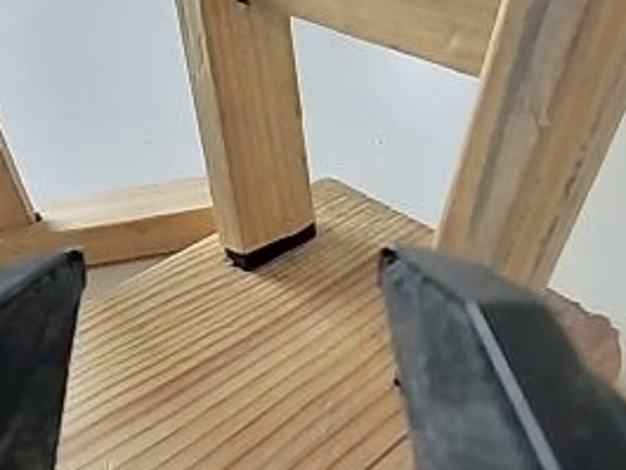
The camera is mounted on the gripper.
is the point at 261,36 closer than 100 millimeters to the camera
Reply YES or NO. NO
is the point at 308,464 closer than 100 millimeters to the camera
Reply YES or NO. NO
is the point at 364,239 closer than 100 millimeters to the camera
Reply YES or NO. NO
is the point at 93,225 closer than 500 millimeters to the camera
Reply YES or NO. YES
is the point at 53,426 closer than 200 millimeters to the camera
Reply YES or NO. YES
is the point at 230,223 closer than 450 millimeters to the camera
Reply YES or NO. YES
